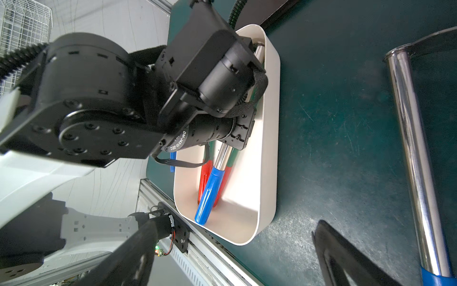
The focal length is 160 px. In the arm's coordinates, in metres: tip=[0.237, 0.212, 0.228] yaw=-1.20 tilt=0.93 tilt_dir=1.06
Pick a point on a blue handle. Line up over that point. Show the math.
Blue handle: pixel (215, 180)
Spot straight below the gripper: (322, 196)
Gap right in the image ≈ -0.183 m
Gap up in the image ≈ 0.021 m
Image right, in the arm's axes = (cos(yaw), sin(yaw)) = (cos(-1.20), sin(-1.20)) = (0.362, -0.932)
Image up, in the arm's axes = (-sin(yaw), cos(yaw)) = (0.932, 0.362)
Move = gap right * image right + gap up * image up = -0.183 * (0.362, -0.932) + 0.021 * (0.932, 0.362) = (-0.047, 0.178) m
Target = tip + move = (0.237, 0.212) + (-0.047, 0.178) = (0.190, 0.390) m
Distance to move = sqrt((-0.047)^2 + 0.178^2) = 0.184 m
Lined up before moving (within 0.02 m)? 0.184 >= 0.02, so no
